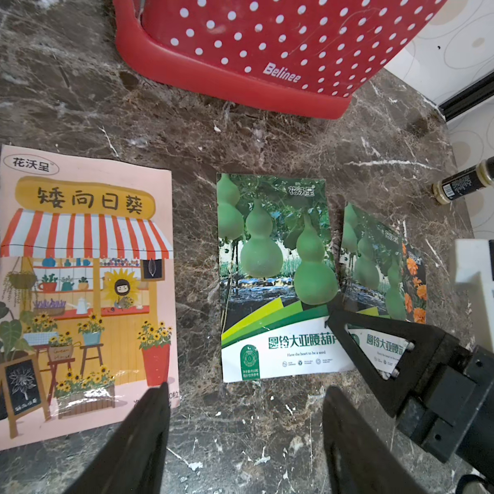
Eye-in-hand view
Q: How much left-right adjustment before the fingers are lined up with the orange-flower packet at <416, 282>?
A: 245 millimetres to the right
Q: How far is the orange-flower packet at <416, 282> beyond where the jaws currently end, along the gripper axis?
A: 262 millimetres
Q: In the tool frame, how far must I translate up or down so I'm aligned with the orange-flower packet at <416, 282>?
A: 128 millimetres down
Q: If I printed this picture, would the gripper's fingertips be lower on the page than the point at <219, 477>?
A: no
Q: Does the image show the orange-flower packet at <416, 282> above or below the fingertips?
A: above
